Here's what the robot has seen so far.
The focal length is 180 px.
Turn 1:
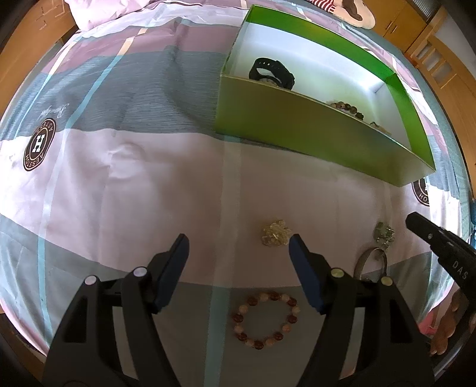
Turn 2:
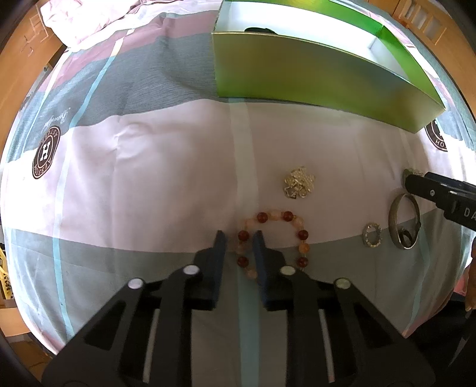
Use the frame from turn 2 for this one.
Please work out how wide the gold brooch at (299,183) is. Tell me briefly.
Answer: Roughly 2.1 cm.
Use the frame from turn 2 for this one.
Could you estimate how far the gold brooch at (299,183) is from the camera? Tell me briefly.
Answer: I'd say 12.5 cm.
